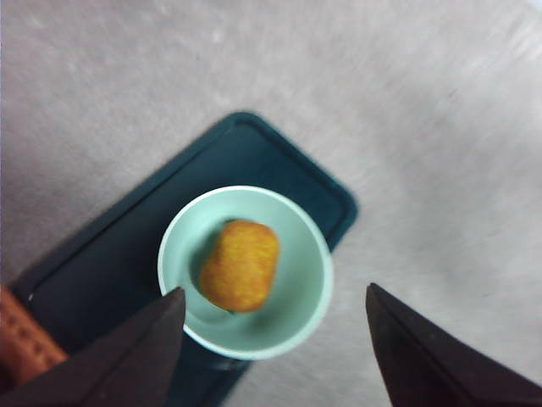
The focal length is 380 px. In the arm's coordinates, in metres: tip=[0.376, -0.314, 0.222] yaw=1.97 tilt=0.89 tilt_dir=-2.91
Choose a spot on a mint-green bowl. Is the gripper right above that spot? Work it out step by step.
Mint-green bowl: at (266, 332)
Where the gripper would land: (234, 358)
Offset right in the image ≈ 0.025 m
Offset up in the image ≈ 0.022 m
Image right, in the arm's axes = (cos(yaw), sin(yaw)) = (cos(1.97), sin(1.97)) = (-0.389, 0.921)
Image up, in the arm's axes = (-sin(yaw), cos(yaw)) = (-0.921, -0.389)
Move = offset right * image right + offset up * image up = 0.025 * (-0.389, 0.921) + 0.022 * (-0.921, -0.389) = (-0.030, 0.014) m
Goal = tip + move = (0.376, -0.314) + (-0.030, 0.014) = (0.346, -0.300) m
Distance to move = sqrt((-0.030)^2 + 0.014^2) = 0.033 m
Lined up (within 0.02 m)? 0.033 >= 0.02, so no
